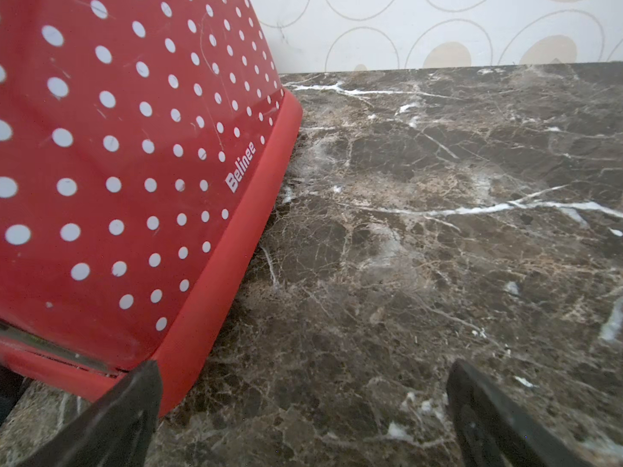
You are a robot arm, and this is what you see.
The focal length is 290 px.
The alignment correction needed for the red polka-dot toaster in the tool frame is 8.3 cm left and 7.0 cm up.
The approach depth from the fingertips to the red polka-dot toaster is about 5.9 cm.
